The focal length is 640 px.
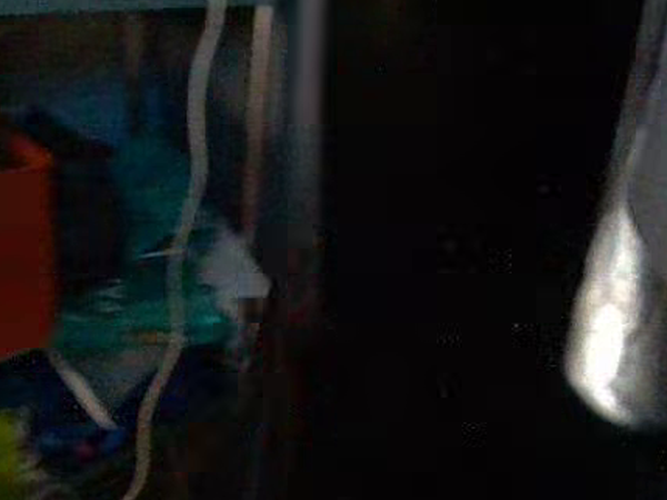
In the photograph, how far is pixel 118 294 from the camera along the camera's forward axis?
75.5cm

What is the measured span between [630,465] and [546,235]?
19 millimetres

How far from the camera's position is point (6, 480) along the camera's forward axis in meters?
0.767

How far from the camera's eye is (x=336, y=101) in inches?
2.11

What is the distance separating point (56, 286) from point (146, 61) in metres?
0.424

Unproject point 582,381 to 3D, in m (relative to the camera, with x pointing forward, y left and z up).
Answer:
(0.048, -0.019, -0.010)

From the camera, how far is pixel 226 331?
2.548 ft

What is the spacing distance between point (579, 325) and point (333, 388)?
22mm

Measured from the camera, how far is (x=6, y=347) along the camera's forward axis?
68.3 centimetres

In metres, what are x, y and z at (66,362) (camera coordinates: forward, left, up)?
(0.767, 0.325, -0.138)

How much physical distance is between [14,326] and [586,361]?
28.74 inches

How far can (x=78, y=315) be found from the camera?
720 millimetres

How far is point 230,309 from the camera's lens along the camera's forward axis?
0.779m

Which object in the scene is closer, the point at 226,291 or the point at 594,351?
the point at 594,351

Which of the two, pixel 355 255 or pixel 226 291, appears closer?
pixel 355 255

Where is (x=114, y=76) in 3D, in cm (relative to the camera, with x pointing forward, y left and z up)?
(97.2, 32.7, 25.6)

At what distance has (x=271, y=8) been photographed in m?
0.783

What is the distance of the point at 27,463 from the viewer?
2.543ft

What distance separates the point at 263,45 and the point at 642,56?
79.7cm

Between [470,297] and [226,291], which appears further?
[226,291]
